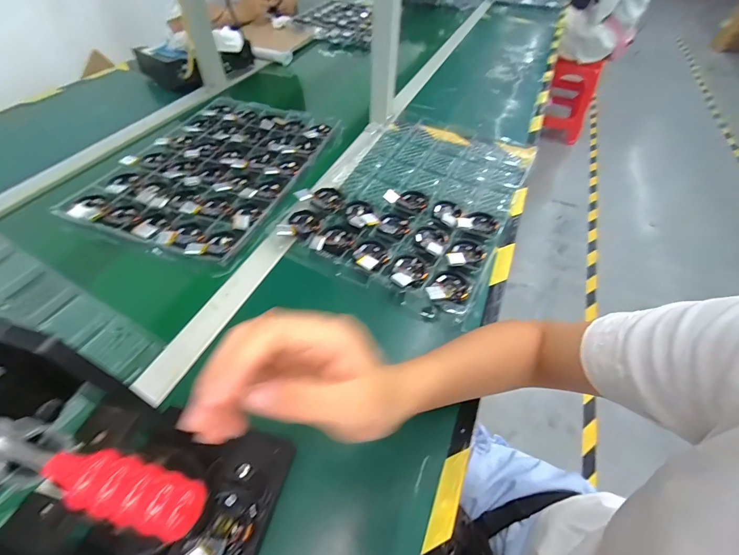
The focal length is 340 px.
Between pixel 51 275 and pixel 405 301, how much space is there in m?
0.45

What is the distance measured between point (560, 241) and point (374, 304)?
148.9cm

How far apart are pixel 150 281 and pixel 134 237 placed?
2.90 inches

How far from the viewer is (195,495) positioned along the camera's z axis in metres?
0.14

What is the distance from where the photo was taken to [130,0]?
1723 millimetres

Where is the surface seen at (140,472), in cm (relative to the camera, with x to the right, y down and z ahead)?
(-9.6, 8.2, 14.3)

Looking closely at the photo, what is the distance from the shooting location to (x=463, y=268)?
455 mm

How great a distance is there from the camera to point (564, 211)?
5.823ft

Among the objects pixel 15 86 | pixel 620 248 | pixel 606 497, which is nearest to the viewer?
pixel 606 497

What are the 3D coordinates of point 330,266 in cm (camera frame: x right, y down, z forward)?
(-5.3, -1.5, 45.7)

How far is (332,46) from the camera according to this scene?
1.14m

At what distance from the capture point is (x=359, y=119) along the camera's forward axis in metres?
0.76

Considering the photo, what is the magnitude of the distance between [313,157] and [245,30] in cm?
80.6

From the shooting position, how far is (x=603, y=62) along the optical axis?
207.9 cm

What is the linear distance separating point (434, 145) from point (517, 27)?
106.4cm

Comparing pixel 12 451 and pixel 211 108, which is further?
pixel 211 108

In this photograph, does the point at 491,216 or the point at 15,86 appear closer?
the point at 491,216

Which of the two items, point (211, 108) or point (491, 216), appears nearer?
point (491, 216)

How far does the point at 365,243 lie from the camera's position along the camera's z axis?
49.1 cm

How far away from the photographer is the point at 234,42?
842 mm

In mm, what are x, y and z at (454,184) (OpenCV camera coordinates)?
(150, -164, 601)

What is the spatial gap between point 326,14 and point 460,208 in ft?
3.68

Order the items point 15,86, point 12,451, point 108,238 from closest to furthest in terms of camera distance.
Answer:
1. point 12,451
2. point 108,238
3. point 15,86
